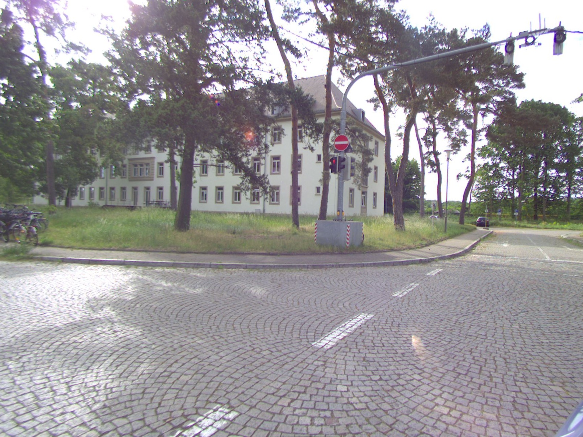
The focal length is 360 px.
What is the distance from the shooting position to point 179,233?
15461mm

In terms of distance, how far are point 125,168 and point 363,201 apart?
38034 mm

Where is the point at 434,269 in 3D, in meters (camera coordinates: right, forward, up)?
(3.95, 9.79, -1.35)

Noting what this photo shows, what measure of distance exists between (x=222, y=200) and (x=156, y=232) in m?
32.9

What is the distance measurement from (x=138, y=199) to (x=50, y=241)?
153ft

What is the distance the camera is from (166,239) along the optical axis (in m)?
12.8

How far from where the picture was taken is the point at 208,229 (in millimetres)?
17660

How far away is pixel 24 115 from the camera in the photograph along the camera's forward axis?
2017 centimetres

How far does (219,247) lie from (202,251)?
66 cm

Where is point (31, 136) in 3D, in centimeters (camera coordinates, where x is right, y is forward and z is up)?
(-1464, 2107, 444)

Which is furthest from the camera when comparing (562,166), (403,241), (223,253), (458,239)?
(562,166)

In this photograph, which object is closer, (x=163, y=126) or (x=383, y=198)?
(x=163, y=126)

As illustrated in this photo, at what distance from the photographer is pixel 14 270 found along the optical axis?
8296 millimetres

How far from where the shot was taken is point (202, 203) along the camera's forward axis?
163ft

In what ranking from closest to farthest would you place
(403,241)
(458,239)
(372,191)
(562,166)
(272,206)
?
(403,241), (458,239), (272,206), (372,191), (562,166)

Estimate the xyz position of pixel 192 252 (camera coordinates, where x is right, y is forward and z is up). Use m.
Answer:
(-3.01, 11.27, -1.02)

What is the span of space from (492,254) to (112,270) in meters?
13.7

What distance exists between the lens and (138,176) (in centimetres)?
5661

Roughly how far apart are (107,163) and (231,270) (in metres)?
60.5

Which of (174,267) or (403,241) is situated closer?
(174,267)

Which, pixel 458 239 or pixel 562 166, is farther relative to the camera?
pixel 562 166

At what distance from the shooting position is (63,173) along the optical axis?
154ft

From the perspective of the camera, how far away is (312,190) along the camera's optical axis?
133 feet
